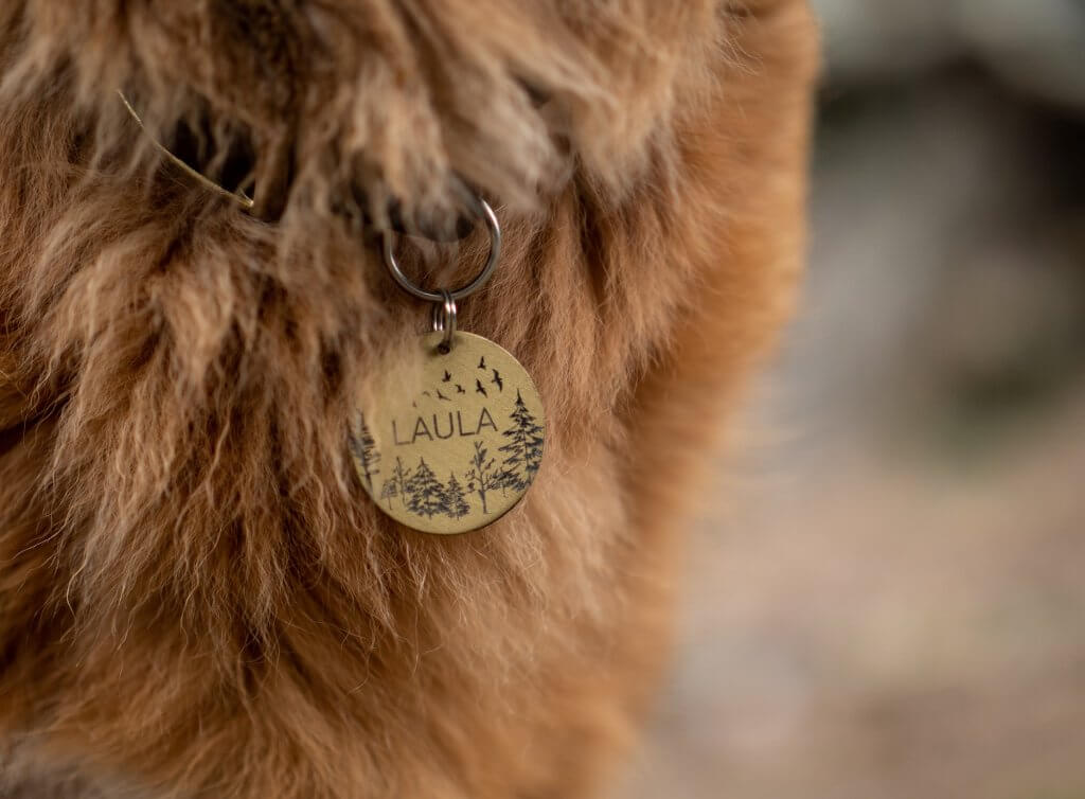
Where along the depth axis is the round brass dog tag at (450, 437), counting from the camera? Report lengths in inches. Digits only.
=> 9.9
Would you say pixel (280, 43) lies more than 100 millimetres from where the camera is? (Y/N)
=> Y.
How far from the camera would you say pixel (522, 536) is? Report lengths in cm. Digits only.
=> 26.9
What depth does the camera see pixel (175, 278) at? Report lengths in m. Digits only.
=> 0.248
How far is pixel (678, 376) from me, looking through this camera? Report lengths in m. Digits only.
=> 0.288
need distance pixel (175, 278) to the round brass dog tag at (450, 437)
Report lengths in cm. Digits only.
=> 4.9
